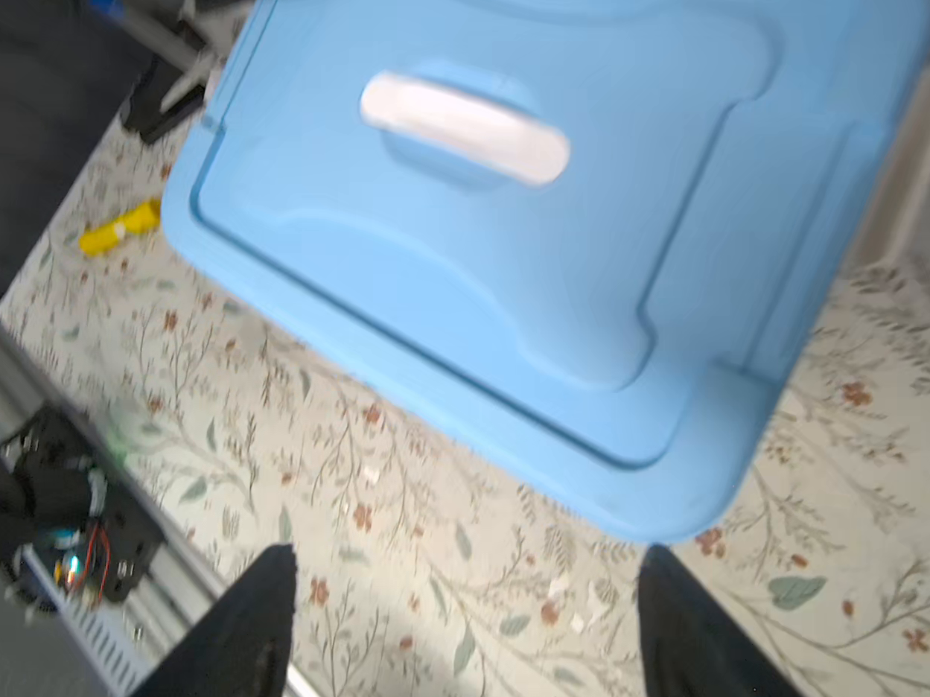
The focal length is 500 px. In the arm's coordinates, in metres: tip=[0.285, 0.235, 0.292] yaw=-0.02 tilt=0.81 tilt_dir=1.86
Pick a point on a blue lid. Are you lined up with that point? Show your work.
Blue lid: at (584, 317)
Going straight down, the gripper lands at: (584, 480)
Gap right in the image ≈ 0.020 m
Gap up in the image ≈ 0.068 m
Image right, in the arm's axes = (cos(yaw), sin(yaw)) = (cos(-0.02), sin(-0.02)) = (1.000, -0.020)
Image up, in the arm's axes = (-sin(yaw), cos(yaw)) = (0.020, 1.000)
Move = gap right × image right + gap up × image up = 0.020 × (1.000, -0.020) + 0.068 × (0.020, 1.000) = (0.021, 0.068) m
New position = tip + move = (0.285, 0.235) + (0.021, 0.068) = (0.306, 0.303) m
Distance to move = √(0.021² + 0.068²) = 0.071 m
Lined up (within 0.02 m)? 0.071 ≥ 0.02, so no
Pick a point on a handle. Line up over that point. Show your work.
Handle: at (474, 127)
Going straight down, the gripper lands at: (584, 480)
Gap right in the image ≈ -0.023 m
Gap up in the image ≈ 0.153 m
Image right, in the arm's axes = (cos(yaw), sin(yaw)) = (cos(-0.02), sin(-0.02)) = (1.000, -0.020)
Image up, in the arm's axes = (-sin(yaw), cos(yaw)) = (0.020, 1.000)
Move = gap right × image right + gap up × image up = -0.023 × (1.000, -0.020) + 0.153 × (0.020, 1.000) = (-0.020, 0.153) m
New position = tip + move = (0.285, 0.235) + (-0.020, 0.153) = (0.265, 0.388) m
Distance to move = √((-0.020)² + 0.153²) = 0.154 m
Lined up before moving (within 0.02 m)? 0.154 ≥ 0.02, so no
